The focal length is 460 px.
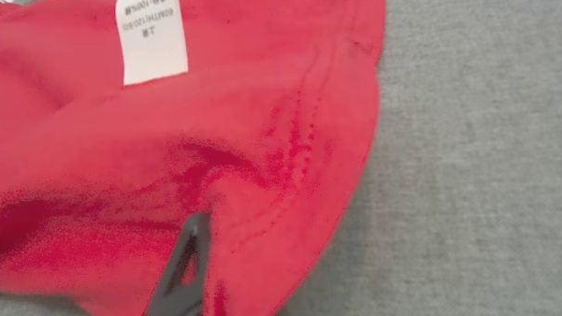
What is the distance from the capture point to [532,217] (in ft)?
0.419

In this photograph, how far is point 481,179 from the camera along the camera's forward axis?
0.453 ft

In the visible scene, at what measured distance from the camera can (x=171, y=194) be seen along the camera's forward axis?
122 millimetres

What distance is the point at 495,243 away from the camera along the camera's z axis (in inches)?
4.88

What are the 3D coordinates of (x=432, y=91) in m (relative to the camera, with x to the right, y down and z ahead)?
(0.051, -0.023, 0.166)

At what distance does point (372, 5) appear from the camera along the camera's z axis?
0.205 metres

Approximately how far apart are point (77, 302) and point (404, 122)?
0.393 ft

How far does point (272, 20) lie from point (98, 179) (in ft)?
0.388

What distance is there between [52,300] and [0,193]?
38 millimetres

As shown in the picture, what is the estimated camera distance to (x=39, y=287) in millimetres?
131

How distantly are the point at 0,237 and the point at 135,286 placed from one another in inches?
2.16

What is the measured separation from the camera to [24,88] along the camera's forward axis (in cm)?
22.1

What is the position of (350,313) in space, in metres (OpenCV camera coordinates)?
(0.018, 0.040, 0.117)

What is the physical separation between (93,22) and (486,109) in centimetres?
20.8

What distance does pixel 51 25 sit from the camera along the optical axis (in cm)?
25.7

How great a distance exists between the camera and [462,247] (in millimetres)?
125

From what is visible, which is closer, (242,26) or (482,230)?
(482,230)

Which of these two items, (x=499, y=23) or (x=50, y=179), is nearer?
(x=50, y=179)

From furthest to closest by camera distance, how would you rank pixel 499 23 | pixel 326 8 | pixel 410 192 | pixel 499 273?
1. pixel 326 8
2. pixel 499 23
3. pixel 410 192
4. pixel 499 273

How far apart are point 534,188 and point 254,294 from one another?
93 mm

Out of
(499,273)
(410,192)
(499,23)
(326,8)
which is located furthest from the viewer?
(326,8)

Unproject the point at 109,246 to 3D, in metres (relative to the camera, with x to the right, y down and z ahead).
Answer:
(-0.052, 0.026, 0.130)
